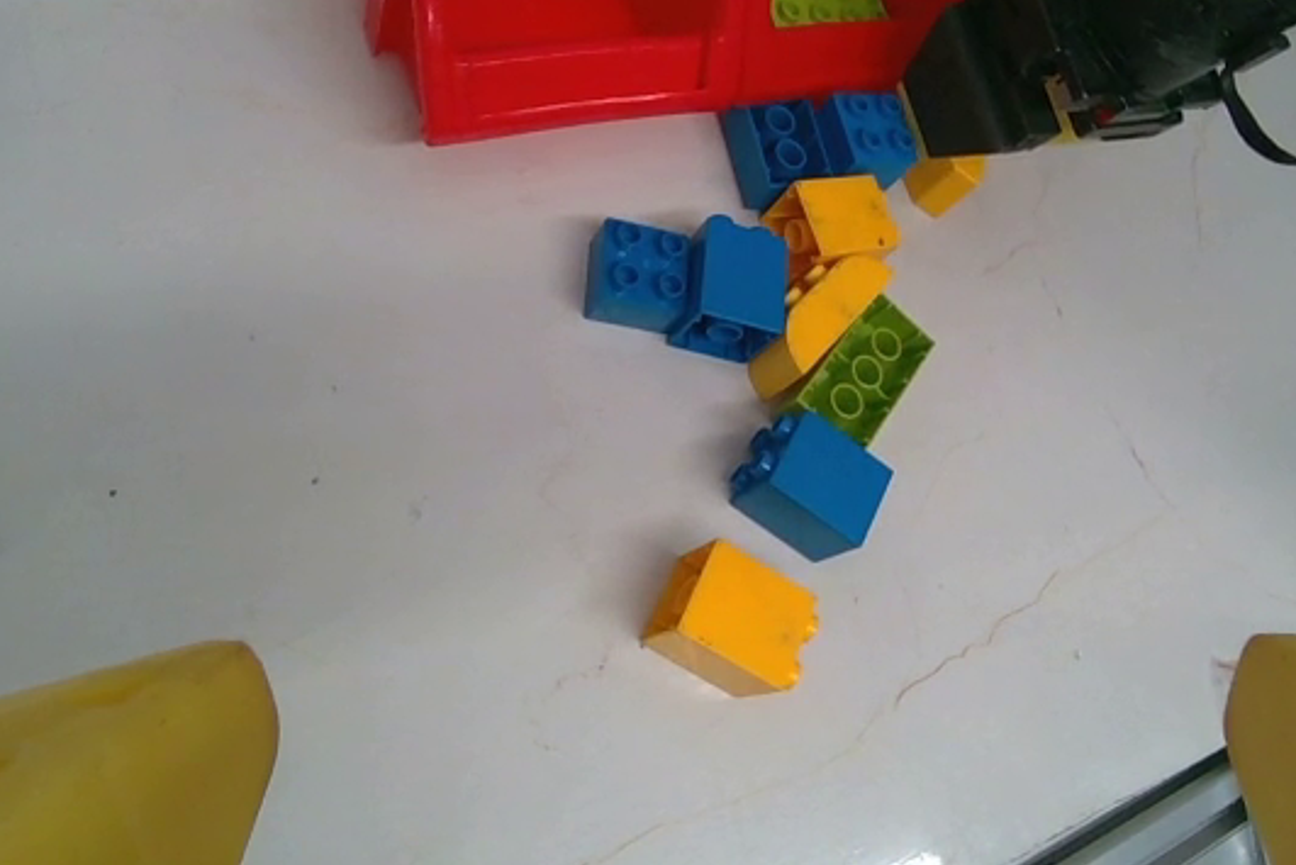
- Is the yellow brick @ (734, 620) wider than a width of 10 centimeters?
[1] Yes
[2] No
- [2]
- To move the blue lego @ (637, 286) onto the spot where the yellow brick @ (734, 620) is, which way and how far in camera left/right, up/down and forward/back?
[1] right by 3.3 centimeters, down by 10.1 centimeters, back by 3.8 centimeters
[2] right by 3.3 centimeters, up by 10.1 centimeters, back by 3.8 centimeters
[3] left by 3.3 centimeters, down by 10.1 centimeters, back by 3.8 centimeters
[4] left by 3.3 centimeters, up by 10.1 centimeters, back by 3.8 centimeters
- [1]
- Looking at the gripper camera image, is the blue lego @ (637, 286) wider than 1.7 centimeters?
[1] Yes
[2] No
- [1]
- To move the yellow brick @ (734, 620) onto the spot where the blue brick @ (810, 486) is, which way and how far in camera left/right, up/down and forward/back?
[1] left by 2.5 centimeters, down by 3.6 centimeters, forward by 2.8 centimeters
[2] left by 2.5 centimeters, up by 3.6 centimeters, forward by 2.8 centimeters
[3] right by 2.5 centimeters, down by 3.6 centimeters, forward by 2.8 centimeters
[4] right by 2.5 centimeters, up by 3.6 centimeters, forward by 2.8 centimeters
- [4]
